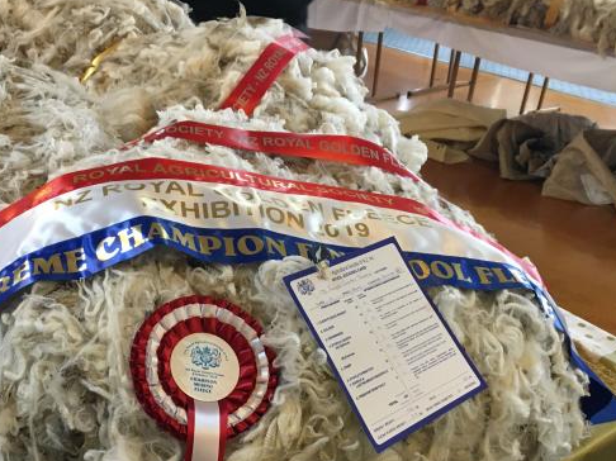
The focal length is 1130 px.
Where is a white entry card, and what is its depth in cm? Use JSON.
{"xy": [384, 342], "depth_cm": 127.6}
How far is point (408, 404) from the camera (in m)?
1.242
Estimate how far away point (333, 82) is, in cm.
162.8
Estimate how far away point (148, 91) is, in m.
1.635
